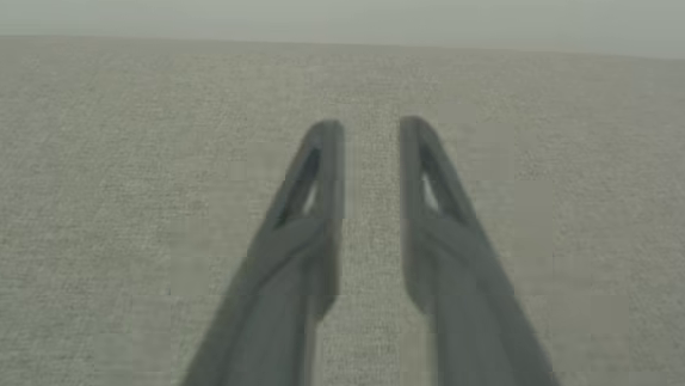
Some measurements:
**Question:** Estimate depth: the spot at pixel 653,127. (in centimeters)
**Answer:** around 35.2 cm

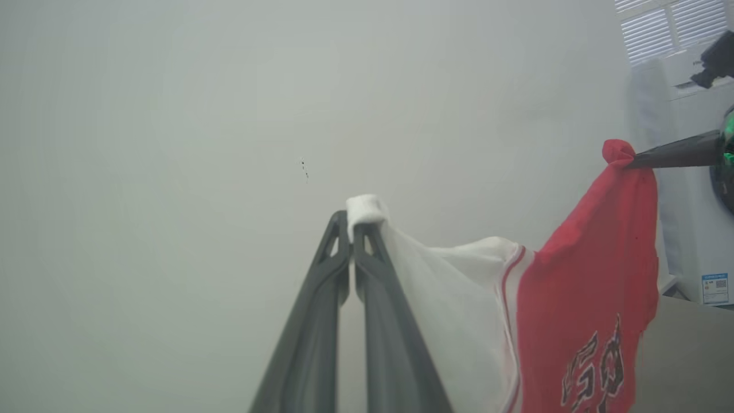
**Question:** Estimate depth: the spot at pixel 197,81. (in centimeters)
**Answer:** around 43.9 cm

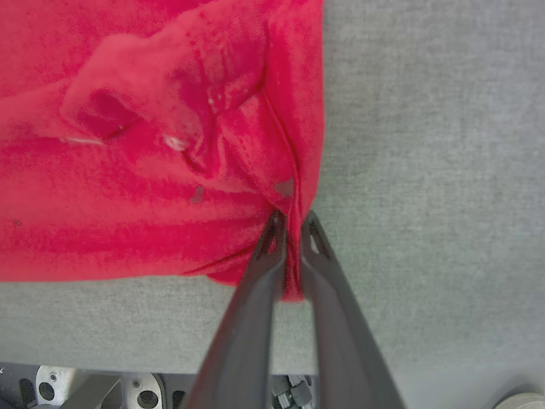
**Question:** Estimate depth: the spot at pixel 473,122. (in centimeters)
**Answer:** around 9.4 cm

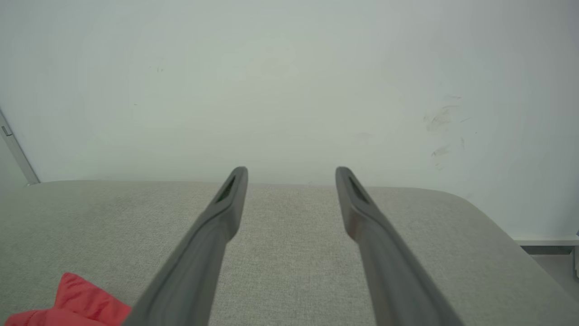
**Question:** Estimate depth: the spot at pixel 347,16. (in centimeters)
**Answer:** around 49.4 cm

